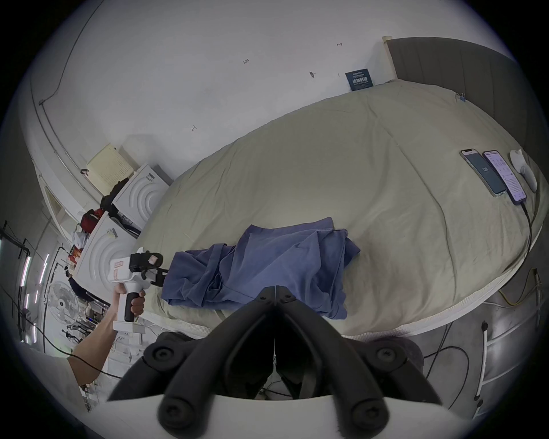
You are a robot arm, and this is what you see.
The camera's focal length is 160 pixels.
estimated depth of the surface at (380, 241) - 21.3 cm
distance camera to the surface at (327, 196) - 32.1 cm
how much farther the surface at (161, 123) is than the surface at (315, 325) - 95.9 cm
